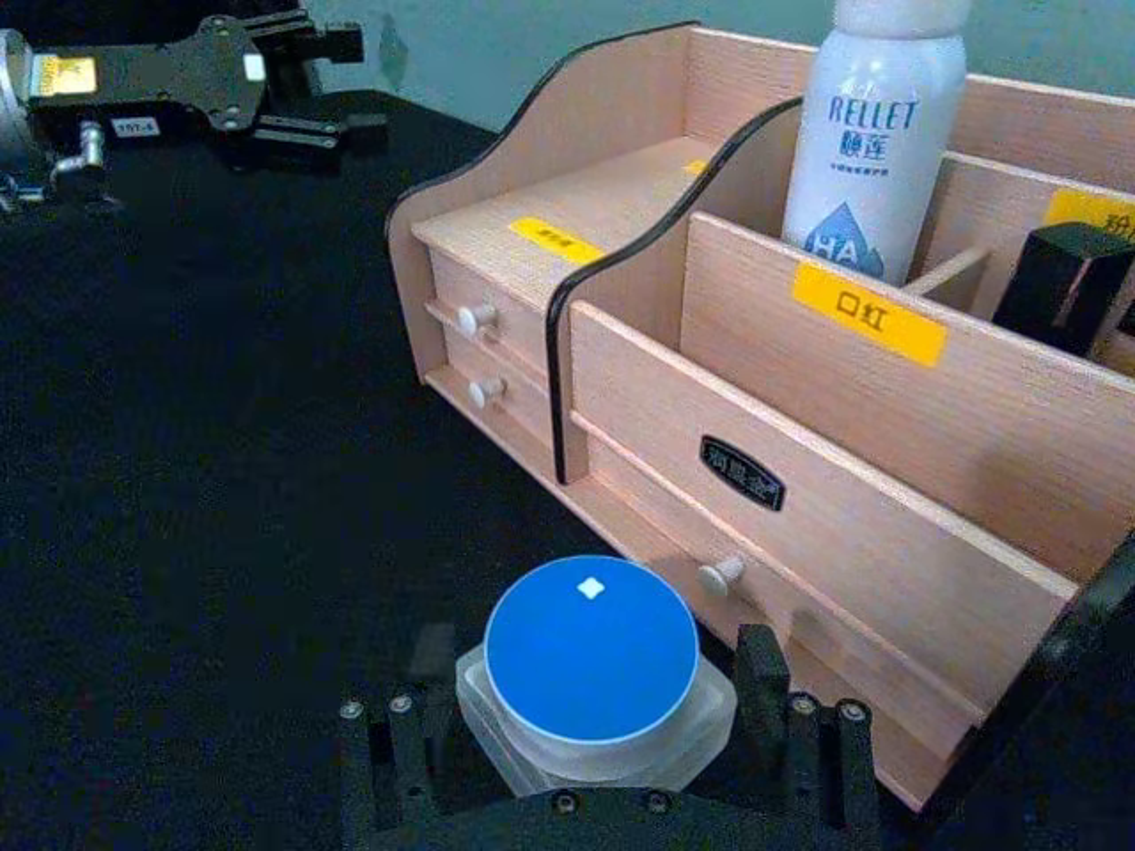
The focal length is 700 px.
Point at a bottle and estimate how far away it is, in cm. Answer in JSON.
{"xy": [889, 75], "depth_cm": 19.1}
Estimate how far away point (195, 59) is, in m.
0.324
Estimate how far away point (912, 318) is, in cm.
19.8
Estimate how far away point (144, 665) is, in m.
0.237
